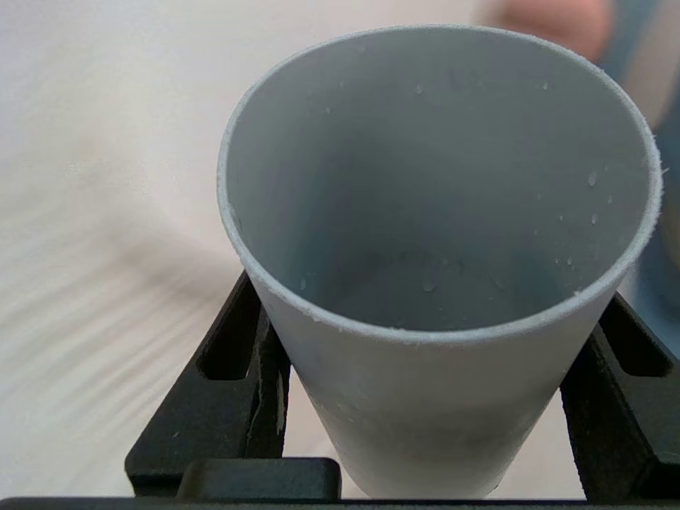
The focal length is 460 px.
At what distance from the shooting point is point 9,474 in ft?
0.698

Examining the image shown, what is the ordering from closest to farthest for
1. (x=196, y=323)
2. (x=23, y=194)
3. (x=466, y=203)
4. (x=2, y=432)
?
1. (x=466, y=203)
2. (x=2, y=432)
3. (x=196, y=323)
4. (x=23, y=194)

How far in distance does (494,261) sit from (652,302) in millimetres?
881

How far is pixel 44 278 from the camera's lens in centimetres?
29.3

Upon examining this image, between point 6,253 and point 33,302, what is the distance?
50mm

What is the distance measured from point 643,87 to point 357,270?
1394mm

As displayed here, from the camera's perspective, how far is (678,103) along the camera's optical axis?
814mm

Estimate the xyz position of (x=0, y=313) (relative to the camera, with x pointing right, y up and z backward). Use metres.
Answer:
(-0.187, -0.032, -0.272)

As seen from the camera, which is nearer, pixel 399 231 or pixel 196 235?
pixel 399 231

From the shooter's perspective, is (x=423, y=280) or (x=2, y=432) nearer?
(x=423, y=280)

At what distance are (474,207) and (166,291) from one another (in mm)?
222

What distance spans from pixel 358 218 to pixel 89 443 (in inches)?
7.09

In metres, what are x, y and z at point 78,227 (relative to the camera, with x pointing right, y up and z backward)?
(-0.175, 0.019, -0.329)

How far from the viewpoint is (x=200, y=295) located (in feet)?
0.959

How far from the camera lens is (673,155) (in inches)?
31.65

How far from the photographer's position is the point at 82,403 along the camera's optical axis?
237 millimetres

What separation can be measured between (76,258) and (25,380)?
0.287 feet

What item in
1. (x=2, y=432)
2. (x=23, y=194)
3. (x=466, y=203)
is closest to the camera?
(x=466, y=203)

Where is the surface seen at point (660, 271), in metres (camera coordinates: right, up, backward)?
(0.578, -0.030, -0.797)

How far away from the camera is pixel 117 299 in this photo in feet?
0.935

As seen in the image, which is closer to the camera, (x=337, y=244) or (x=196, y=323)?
(x=337, y=244)

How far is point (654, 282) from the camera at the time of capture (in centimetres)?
81.8

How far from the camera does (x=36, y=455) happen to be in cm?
21.9
